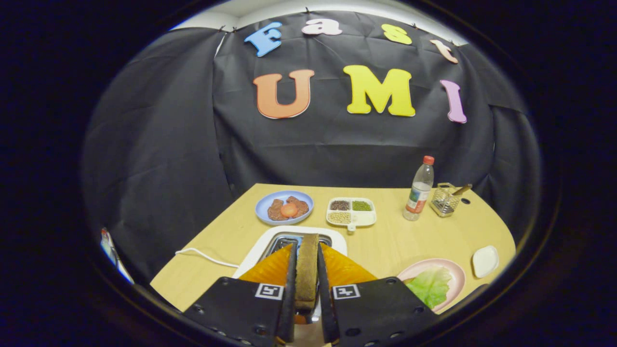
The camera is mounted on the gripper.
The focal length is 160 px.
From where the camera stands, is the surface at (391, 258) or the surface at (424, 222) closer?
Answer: The nearer one is the surface at (391, 258).
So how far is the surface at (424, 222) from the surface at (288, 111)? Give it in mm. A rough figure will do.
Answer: About 784 millimeters apart.
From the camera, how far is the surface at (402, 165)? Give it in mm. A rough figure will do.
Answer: Close to 709 millimeters.
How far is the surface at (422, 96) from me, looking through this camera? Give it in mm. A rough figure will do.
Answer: About 554 millimeters.
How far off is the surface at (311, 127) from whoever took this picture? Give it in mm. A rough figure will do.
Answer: That's 705 millimeters.
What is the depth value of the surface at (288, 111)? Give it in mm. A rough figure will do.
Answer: Somewhere near 687 millimeters.
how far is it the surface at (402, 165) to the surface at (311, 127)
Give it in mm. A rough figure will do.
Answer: I'd say 516 millimeters.
